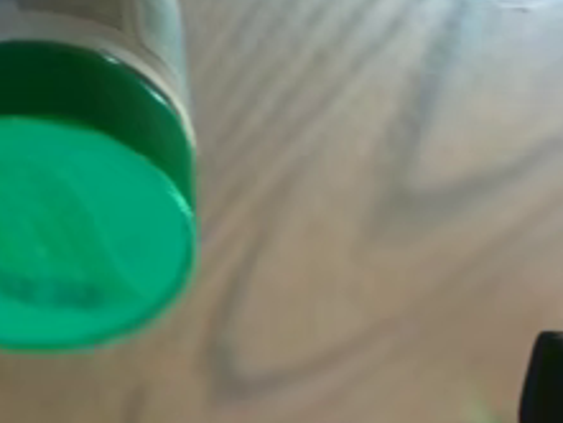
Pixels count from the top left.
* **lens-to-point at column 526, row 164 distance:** 28 centimeters
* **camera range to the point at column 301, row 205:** 28 centimeters
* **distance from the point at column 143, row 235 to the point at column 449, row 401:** 24 centimeters
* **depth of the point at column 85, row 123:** 14 centimeters
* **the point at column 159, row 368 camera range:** 33 centimeters
